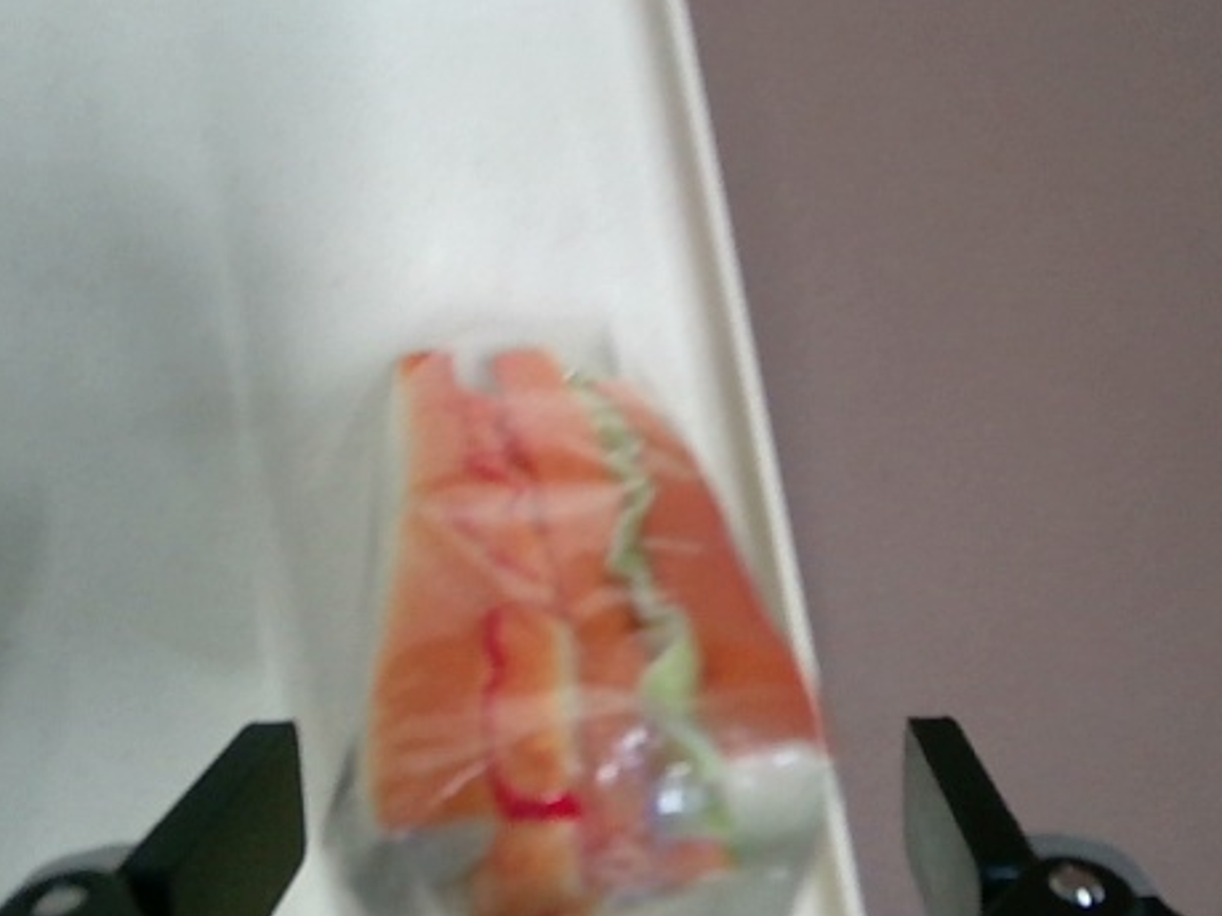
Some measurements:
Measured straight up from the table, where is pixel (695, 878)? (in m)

Approx. 0.068 meters.

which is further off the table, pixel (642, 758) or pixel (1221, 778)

Pixel (642, 758).

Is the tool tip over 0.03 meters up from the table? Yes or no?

Yes.

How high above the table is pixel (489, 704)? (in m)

Approx. 0.065 meters.

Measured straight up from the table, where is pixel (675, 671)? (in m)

Approx. 0.067 meters.

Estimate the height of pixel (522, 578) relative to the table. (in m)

Approx. 0.055 meters.

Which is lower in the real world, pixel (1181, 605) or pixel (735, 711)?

Pixel (1181, 605).

